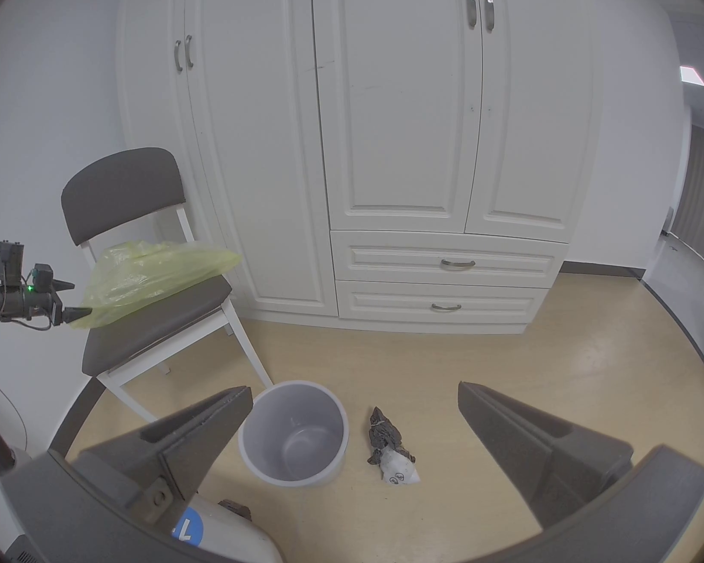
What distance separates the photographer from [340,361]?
79.8 cm

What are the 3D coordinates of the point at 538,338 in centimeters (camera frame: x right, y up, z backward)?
(82.5, -25.5, -79.0)

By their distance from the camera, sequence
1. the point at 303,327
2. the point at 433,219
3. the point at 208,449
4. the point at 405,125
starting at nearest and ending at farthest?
the point at 208,449 → the point at 405,125 → the point at 433,219 → the point at 303,327

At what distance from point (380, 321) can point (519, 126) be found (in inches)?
30.69

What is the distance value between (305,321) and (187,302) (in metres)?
0.564

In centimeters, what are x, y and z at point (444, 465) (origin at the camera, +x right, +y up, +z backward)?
(25.3, -50.5, -47.7)

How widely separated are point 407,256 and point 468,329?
438 mm

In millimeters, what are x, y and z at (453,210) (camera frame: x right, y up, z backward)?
(284, 197, -572)

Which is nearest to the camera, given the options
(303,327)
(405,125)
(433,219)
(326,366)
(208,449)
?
(208,449)

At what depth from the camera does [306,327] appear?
0.941 meters

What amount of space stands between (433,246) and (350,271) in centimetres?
27.7

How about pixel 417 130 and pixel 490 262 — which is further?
pixel 490 262

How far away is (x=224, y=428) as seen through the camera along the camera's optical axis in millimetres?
66

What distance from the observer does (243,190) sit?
0.612 metres

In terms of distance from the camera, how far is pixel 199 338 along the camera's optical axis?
0.441m

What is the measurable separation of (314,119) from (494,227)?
58.0 centimetres

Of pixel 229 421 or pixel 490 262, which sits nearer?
pixel 229 421

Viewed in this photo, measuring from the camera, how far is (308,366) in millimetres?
779

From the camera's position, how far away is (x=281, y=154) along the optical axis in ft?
1.770

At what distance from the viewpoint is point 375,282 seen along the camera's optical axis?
2.463 feet

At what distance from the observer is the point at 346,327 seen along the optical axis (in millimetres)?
913

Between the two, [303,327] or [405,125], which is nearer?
[405,125]

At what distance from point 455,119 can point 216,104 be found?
645 mm
